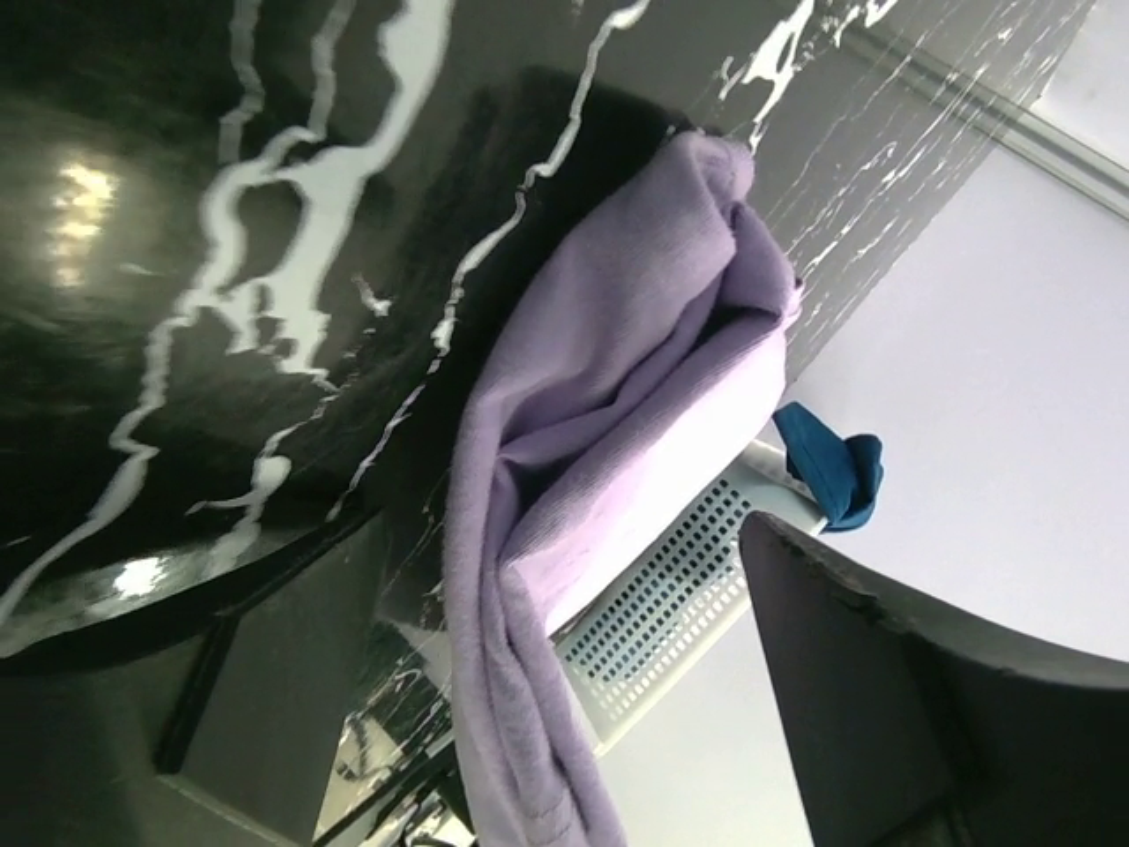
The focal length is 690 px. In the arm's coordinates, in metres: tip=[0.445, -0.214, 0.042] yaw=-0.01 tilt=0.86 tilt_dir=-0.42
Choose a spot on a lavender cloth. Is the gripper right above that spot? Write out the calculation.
Lavender cloth: at (632, 374)
Where the gripper would land: (461, 429)
Offset right in the picture ≈ 0.027 m
Offset up in the picture ≈ 0.021 m
Picture right, in the arm's axes = (cos(yaw), sin(yaw)) = (cos(-0.01), sin(-0.01)) = (1.000, -0.010)
Picture up, in the arm's axes = (-sin(yaw), cos(yaw)) = (0.010, 1.000)
Move = offset right · picture right + offset up · picture up = 0.027 · (1.000, -0.010) + 0.021 · (0.010, 1.000) = (0.027, 0.021) m
Target = tip + move = (0.445, -0.214) + (0.027, 0.021) = (0.472, -0.193) m
Distance to move = √(0.027² + 0.021²) = 0.034 m
Lined up (within 0.02 m)? 0.034 ≥ 0.02, so no
